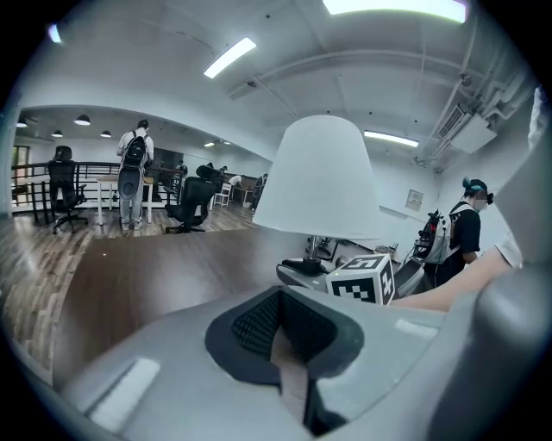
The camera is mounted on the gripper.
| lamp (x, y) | [315, 177] |
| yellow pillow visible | nope |
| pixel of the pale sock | no pale sock visible |
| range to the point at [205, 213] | 1.70 meters |
